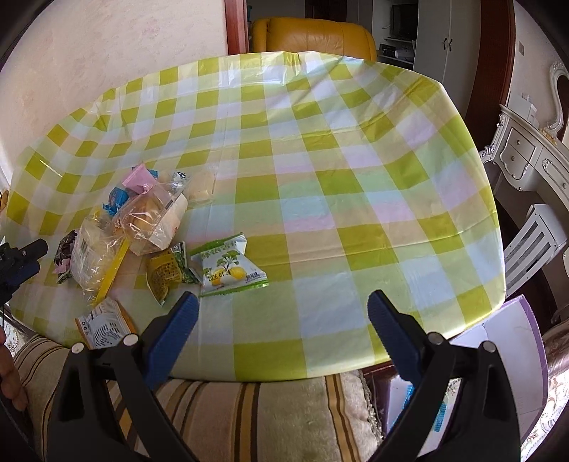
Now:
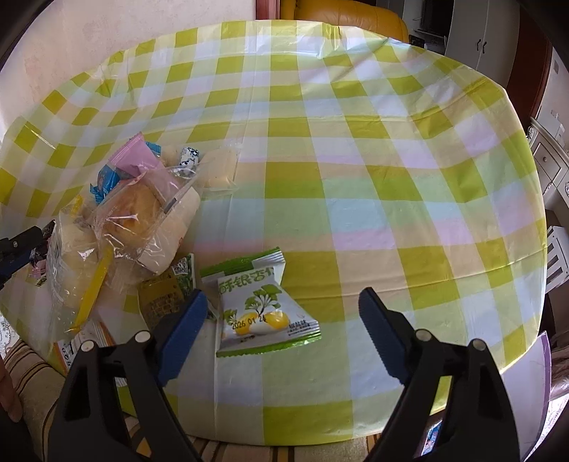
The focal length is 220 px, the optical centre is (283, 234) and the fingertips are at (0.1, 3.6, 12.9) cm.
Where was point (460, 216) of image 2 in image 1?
[401, 199]
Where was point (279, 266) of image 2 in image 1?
[241, 242]
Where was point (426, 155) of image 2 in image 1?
[372, 155]
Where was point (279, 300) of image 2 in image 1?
[238, 259]
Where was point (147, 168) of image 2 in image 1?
[150, 186]
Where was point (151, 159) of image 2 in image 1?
[152, 180]
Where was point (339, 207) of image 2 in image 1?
[290, 203]
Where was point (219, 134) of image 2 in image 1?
[201, 160]
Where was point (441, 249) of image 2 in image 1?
[379, 225]
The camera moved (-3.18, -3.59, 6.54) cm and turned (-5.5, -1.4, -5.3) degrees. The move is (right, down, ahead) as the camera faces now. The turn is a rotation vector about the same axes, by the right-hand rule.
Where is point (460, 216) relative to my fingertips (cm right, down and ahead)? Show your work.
In image 1: (401, 199)
Lens distortion: too large to triangulate
Estimated depth ≈ 19.2 cm
Right of the camera ≈ 20.4 cm
Down from the camera ≈ -2.1 cm
From the fingertips = (right, down, depth) - fingertips = (20.4, -2.1, 19.2) - (0.1, 3.6, 12.9) = (20.3, -5.7, 6.3) cm
Between the fingers? no
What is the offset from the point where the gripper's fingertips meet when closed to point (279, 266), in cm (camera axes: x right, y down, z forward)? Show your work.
In image 1: (241, 242)
Lens distortion: small
Without the rotation = (241, 242) rotated by (5.5, 1.4, 5.3) degrees = (247, 217)
Shift in y = 217 - 266 = -49 px
Pixels from centre = 217 - 234 = -17 px
Depth = (focal length × move down - pixels from centre × move ahead) / shift = (220 × (-3.59) - (-17) × 6.54) / (-49) = (-789.8 - (-111.18)) / (-49) = -678.62 / (-49) = 13.8 cm
Right of the camera = (x - centre x) × depth / focal length = (279 - 283) × 13.8 / 220 = -0.3 cm
Down from the camera = (y - centre y) × depth / focal length = (266 - 234) × 13.8 / 220 = 2.0 cm
From the fingertips = (right, down, depth) - fingertips = (-0.3, 2.0, 13.8) - (0.1, 3.6, 12.9) = (-0.4, -1.6, 0.9) cm
Between the fingers? maybe
